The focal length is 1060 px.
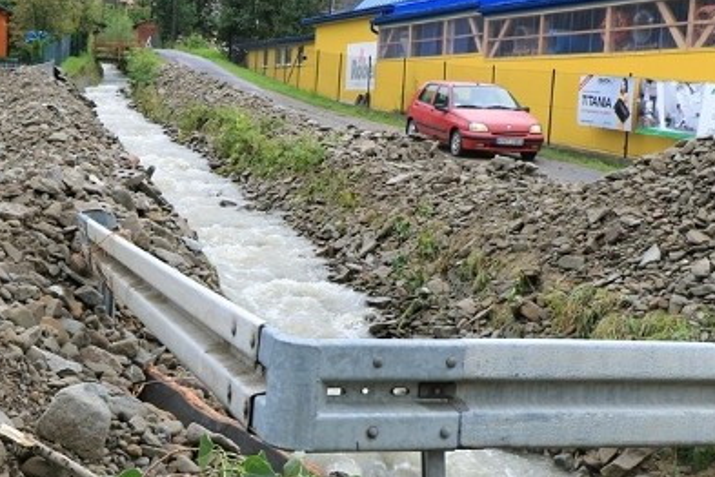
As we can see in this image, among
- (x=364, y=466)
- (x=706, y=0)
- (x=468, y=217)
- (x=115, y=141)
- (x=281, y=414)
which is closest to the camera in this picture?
(x=281, y=414)

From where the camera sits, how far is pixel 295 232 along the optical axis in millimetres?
18769

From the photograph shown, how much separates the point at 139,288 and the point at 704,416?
125 inches

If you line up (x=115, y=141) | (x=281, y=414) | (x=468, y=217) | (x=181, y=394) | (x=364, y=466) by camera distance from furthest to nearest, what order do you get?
(x=115, y=141)
(x=468, y=217)
(x=364, y=466)
(x=181, y=394)
(x=281, y=414)

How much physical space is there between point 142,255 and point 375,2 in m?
42.4

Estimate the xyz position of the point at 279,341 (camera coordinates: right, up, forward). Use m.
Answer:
(-0.29, -0.38, 3.89)

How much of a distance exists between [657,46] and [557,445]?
26135mm

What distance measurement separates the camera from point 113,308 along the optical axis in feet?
22.7

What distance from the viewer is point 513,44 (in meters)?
35.2

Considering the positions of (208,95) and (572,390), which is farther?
(208,95)

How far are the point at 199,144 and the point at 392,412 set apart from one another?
25265 mm

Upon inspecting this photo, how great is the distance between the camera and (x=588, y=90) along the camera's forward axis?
2823cm

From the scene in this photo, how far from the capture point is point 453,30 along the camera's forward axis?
38.9 meters

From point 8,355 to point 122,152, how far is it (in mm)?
14572

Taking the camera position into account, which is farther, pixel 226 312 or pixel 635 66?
pixel 635 66

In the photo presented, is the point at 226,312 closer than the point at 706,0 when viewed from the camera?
Yes

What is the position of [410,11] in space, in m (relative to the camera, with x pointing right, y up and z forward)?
(1.96, 8.77, 41.70)

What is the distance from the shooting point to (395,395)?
4.11 metres

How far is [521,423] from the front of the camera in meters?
4.28

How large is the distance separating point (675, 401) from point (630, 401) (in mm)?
243

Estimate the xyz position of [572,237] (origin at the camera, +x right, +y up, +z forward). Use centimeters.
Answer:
(260, 1, 1357)

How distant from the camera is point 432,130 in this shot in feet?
81.5

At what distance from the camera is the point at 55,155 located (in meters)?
12.7
